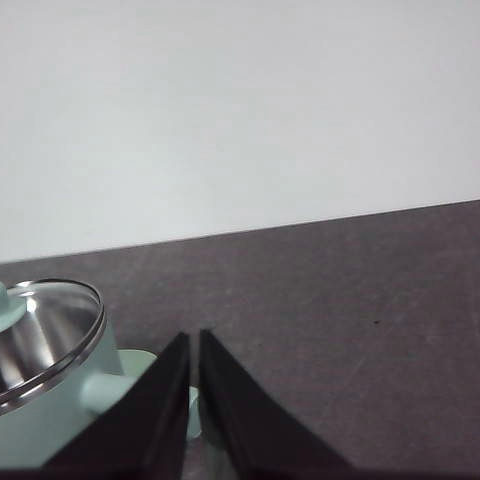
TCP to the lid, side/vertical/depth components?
Left by 0.145 metres, down by 0.133 metres and forward by 0.189 metres.
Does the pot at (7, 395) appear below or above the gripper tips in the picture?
Below.
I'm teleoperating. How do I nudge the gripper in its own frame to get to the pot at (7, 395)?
Left by 0.113 metres, down by 0.117 metres and forward by 0.118 metres.
